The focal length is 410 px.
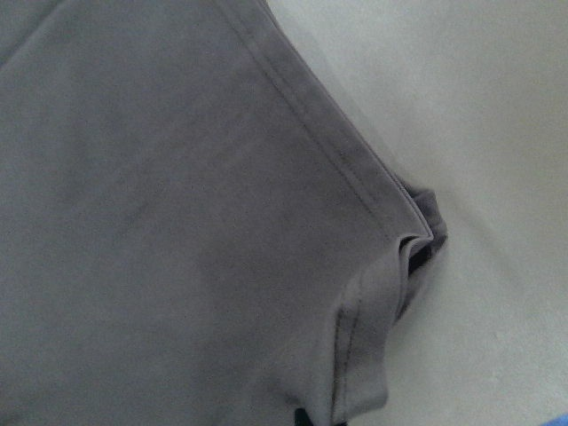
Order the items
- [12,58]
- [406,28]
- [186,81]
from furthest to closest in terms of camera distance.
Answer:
1. [12,58]
2. [186,81]
3. [406,28]

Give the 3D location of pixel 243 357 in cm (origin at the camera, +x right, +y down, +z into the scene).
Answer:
(-2.5, 8.8, 24.7)

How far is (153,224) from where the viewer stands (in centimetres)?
25.6

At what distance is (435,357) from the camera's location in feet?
0.759

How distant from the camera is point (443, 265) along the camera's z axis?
228 millimetres

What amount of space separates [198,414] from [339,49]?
234mm

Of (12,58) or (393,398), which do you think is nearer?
(393,398)

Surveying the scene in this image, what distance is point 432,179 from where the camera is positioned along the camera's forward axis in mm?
226

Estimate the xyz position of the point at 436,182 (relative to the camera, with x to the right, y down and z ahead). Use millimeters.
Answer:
(83, -16, 226)

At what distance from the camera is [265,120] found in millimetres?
239

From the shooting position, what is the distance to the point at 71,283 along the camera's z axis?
0.885 ft

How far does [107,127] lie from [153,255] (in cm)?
8.6

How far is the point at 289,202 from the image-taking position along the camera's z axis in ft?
0.788

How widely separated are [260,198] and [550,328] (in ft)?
0.571

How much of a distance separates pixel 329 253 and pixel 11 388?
0.786ft

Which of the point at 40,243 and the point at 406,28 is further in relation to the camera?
the point at 40,243

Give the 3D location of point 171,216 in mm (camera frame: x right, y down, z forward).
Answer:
(-70, 3, 253)

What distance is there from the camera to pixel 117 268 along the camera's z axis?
0.262 meters

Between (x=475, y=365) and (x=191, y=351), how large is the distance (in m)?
0.166

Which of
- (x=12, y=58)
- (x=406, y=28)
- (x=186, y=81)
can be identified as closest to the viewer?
(x=406, y=28)

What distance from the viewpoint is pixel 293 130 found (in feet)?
0.779

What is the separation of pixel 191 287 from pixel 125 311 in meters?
0.049

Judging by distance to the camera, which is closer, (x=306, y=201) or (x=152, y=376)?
(x=306, y=201)
